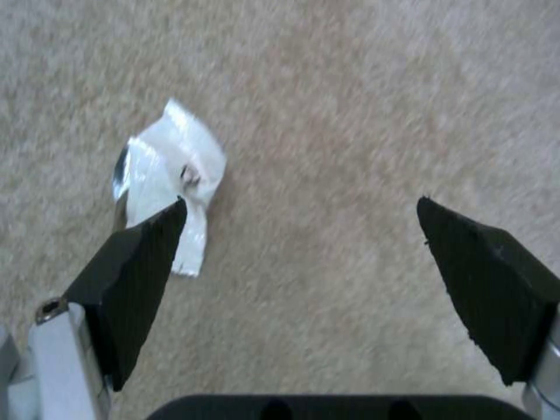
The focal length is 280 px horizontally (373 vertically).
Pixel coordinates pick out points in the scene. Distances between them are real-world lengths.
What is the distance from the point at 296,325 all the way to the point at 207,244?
67 millimetres

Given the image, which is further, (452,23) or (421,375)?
(452,23)

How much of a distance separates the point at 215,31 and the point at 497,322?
0.232 metres

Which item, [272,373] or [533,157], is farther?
[533,157]

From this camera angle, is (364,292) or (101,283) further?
(364,292)

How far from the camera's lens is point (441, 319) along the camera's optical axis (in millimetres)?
193

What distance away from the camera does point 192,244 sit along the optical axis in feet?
0.543

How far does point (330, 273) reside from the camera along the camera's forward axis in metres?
0.188

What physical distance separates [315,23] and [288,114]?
82mm

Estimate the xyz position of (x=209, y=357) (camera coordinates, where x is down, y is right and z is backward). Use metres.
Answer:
(0.064, -0.040, -0.162)

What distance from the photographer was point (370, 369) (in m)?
0.176

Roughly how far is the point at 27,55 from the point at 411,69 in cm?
30.0

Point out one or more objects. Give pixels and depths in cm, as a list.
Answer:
- paper (170, 174): 15.6 cm

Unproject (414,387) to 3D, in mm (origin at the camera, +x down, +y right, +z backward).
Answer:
(85, 85, -178)

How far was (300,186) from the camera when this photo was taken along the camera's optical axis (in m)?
0.205

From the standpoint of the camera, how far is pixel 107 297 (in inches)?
2.76

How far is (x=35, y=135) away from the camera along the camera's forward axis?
7.17 inches

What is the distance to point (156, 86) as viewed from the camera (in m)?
0.208
